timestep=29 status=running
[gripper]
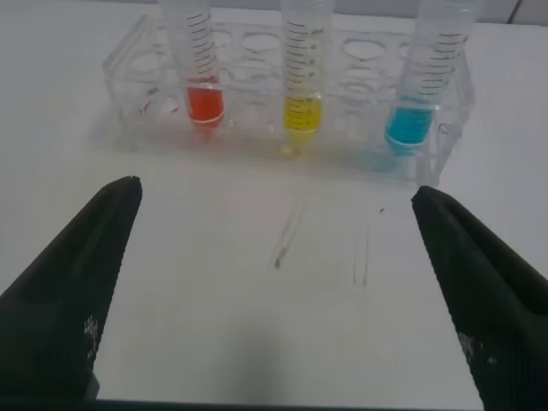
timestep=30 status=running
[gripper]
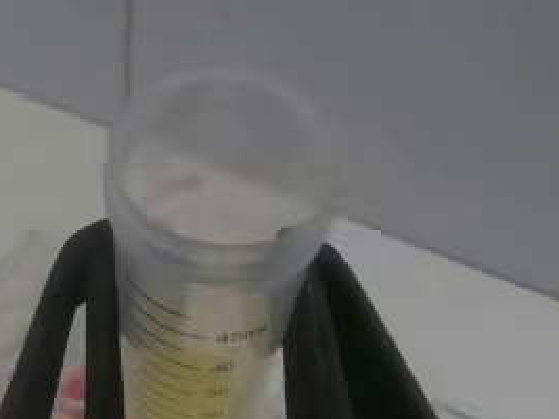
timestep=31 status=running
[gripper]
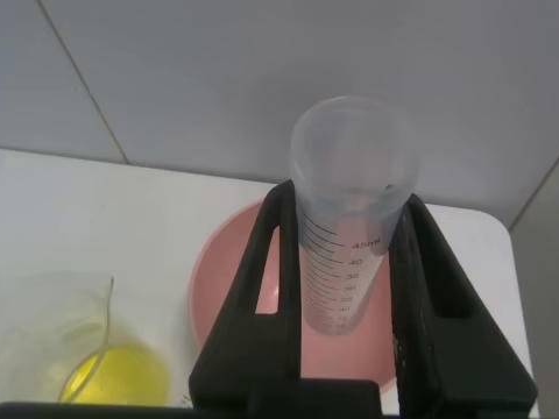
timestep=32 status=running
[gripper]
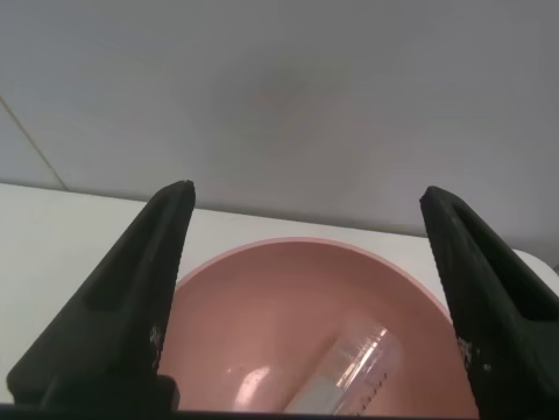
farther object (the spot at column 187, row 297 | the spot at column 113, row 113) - The spot at column 113, row 113
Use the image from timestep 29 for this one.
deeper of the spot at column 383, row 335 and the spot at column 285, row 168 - The spot at column 285, row 168
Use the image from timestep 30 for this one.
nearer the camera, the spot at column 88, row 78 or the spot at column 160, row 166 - The spot at column 160, row 166
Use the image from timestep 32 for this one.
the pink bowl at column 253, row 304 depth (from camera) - 20.6 centimetres
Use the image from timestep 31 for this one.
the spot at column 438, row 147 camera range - 30.4 centimetres
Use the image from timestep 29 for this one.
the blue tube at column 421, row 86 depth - 22.6 centimetres
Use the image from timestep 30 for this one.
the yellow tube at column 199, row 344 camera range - 11.2 centimetres
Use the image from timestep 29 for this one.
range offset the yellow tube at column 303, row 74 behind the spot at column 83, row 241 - 14.7 centimetres
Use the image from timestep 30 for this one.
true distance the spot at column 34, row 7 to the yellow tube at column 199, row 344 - 42.0 centimetres
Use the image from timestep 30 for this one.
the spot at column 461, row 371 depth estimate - 38.1 centimetres
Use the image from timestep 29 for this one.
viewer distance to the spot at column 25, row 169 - 28.6 centimetres
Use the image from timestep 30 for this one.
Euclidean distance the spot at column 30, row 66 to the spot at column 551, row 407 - 40.4 centimetres
